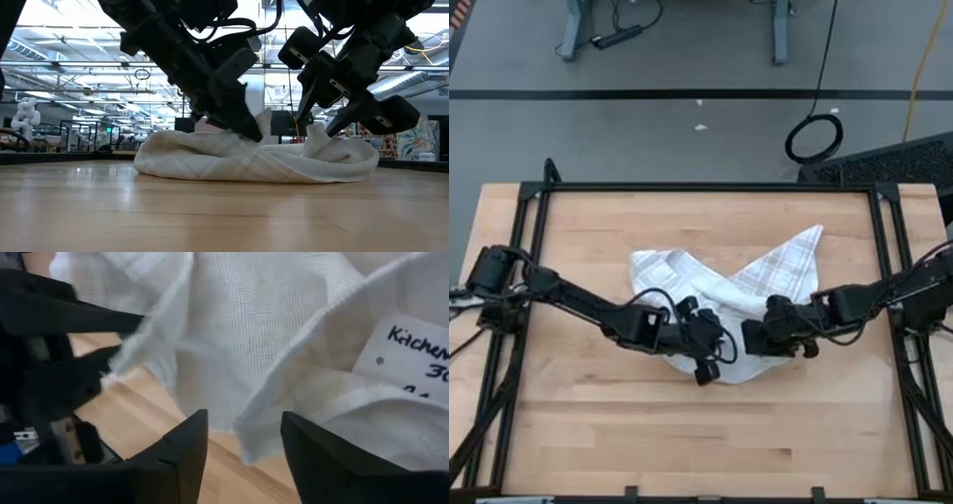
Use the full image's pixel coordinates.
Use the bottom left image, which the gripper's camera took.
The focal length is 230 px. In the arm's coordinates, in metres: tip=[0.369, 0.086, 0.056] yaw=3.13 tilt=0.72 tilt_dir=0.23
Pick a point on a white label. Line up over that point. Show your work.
White label: at (414, 350)
Going straight down, the gripper lands at: (289, 383)
Offset right in the picture ≈ 0.052 m
Offset up in the picture ≈ 0.032 m
Picture right, in the arm's axes = (cos(yaw), sin(yaw)) = (cos(3.13), sin(3.13)) = (-1.000, 0.012)
Picture up, in the arm's axes = (-sin(yaw), cos(yaw)) = (-0.012, -1.000)
Move = offset right × picture right + offset up × picture up = 0.052 × (-1.000, 0.012) + 0.032 × (-0.012, -1.000) = (-0.052, -0.031) m
New position = tip + move = (0.369, 0.086) + (-0.052, -0.031) = (0.317, 0.055) m
Length of the move = √((-0.052)² + (-0.031)²) = 0.061 m
Lined up before moving (within 0.02 m)? 0.061 ≥ 0.02, so no
